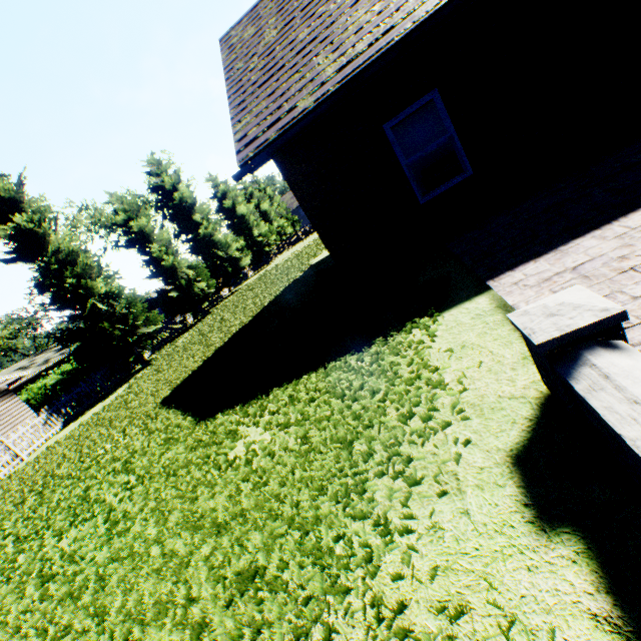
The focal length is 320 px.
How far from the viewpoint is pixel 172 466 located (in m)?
4.63

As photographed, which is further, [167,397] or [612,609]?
[167,397]

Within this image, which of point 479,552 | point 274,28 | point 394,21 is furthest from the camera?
point 274,28

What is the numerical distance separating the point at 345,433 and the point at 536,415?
1621 mm

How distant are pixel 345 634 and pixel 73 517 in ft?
18.5

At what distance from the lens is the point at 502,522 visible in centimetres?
183

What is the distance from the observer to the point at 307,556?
89.3 inches

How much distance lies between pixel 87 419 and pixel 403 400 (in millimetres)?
14073

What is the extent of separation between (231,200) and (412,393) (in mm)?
40366

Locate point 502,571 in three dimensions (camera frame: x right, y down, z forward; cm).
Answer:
(94, 130, 165)

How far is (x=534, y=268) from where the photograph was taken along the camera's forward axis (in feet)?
11.5

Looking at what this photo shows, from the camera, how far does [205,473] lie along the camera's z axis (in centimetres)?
393

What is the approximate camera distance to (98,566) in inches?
140

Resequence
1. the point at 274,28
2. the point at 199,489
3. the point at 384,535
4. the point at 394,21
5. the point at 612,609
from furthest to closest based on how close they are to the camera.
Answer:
the point at 274,28
the point at 394,21
the point at 199,489
the point at 384,535
the point at 612,609

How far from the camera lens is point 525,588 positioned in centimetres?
156

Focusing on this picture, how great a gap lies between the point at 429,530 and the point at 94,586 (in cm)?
365

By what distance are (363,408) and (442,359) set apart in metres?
0.96

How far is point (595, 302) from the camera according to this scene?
71.6 inches

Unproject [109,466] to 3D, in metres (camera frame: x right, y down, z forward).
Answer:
(-4.05, 2.80, 6.15)

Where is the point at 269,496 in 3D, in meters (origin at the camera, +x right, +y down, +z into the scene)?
(-0.47, 1.62, 2.96)

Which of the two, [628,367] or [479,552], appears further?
[479,552]

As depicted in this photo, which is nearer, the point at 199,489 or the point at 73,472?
the point at 199,489

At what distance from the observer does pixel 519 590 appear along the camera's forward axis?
1563 millimetres
